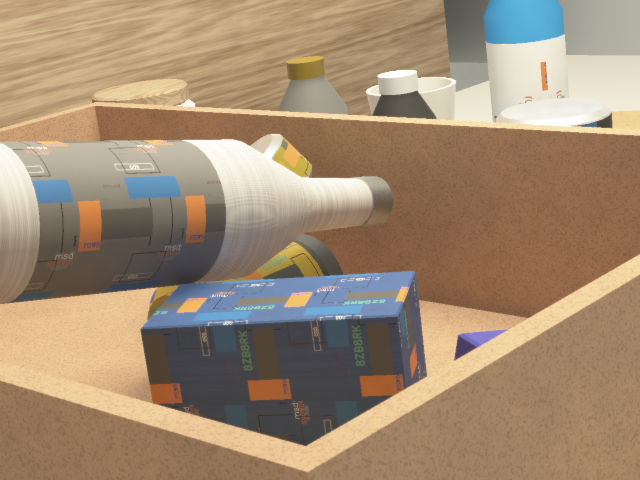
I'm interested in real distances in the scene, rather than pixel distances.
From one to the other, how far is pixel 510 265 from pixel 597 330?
0.321m

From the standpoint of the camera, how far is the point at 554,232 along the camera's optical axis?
0.785 meters

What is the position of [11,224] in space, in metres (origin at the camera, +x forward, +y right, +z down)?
(0.598, -0.136, -0.007)

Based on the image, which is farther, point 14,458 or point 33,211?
point 33,211

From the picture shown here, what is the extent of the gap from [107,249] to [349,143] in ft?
0.897

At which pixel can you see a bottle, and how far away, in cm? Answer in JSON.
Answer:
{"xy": [158, 214], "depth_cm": 65.5}

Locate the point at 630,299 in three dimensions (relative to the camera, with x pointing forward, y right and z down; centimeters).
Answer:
(50.8, 11.7, 2.2)

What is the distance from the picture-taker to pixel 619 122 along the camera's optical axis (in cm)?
100.8

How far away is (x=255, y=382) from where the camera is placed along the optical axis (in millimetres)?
639

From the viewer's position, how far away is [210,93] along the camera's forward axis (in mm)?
1540

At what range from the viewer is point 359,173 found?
87.6cm

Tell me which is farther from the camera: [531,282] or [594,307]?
[531,282]

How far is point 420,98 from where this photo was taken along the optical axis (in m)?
1.023

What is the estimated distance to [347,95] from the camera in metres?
1.712

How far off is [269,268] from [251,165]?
3.69 inches

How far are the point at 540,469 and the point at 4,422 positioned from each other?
19.4cm

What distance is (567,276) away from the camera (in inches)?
31.00

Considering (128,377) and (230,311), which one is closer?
(230,311)
